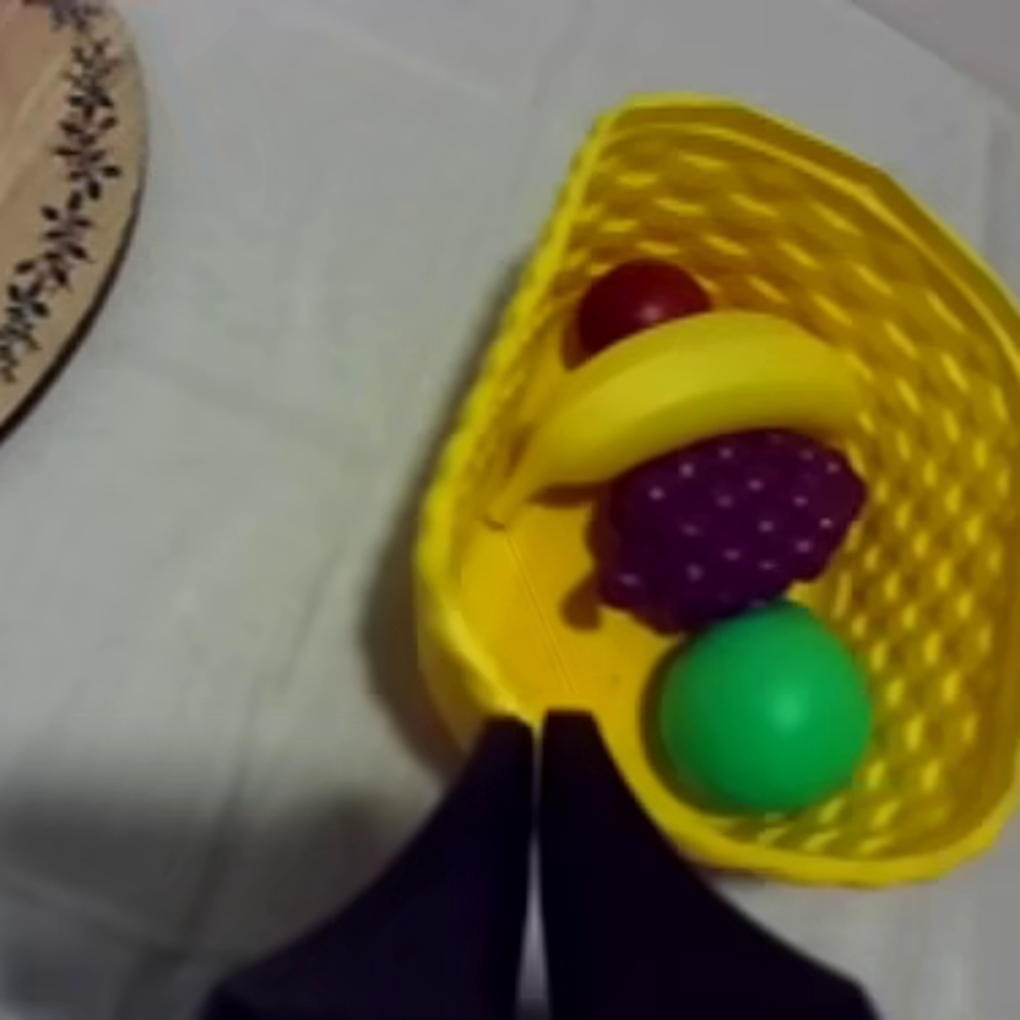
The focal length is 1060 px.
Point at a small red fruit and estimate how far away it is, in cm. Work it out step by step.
Location: (636, 302)
Edge pixels: (573, 323), (689, 277)
Size in pixels = sqrt((689 - 573)^2 + (323 - 277)^2) = 125 px
True size: about 4.2 cm
Distance = focal length * true size / size in pixels = 1060 * 4.2 / 125 = 35.6 cm
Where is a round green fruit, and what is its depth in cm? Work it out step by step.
Location: (763, 709)
Edge pixels: (658, 769), (862, 667)
Size in pixels = sqrt((862 - 658)^2 + (769 - 667)^2) = 228 px
True size: about 7.0 cm
Distance = focal length * true size / size in pixels = 1060 * 7.0 / 228 = 32.5 cm
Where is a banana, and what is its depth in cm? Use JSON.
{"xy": [682, 397], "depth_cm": 31.5}
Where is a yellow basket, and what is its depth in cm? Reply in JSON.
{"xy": [996, 543], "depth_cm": 31.8}
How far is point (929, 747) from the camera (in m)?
0.30
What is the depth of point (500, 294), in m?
0.37
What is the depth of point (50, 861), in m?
0.26
